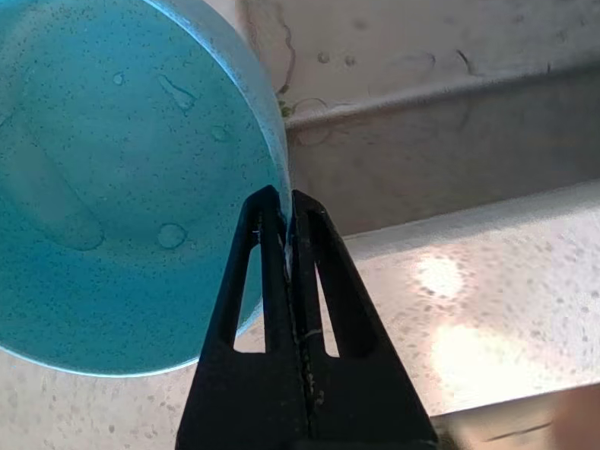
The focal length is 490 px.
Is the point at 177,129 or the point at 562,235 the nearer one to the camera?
the point at 177,129

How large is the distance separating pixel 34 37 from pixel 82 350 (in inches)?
4.20

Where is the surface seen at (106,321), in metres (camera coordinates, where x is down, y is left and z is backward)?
(0.035, 0.071, -0.171)

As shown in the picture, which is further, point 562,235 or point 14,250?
point 562,235

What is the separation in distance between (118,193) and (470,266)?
6.30 inches

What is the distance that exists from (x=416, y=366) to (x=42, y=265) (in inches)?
7.11

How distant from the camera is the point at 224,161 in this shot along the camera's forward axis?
17.4 cm

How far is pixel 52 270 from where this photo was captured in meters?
0.18

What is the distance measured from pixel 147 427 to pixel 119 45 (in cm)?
18.5

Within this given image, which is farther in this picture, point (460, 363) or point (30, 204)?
point (460, 363)

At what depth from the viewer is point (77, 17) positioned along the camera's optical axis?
14.8 cm

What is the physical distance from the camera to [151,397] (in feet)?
0.77

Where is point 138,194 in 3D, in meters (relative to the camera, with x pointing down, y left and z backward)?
(-0.012, 0.063, -0.183)

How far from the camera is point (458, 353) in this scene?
0.825ft

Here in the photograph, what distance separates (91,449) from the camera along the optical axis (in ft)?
0.79

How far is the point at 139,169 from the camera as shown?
17.9 centimetres

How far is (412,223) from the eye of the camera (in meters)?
0.23

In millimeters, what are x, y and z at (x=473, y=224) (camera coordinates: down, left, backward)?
(0, -76, -229)

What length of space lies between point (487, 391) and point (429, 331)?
5.1cm

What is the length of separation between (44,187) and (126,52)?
0.201 feet

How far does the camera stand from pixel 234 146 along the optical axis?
0.557 ft
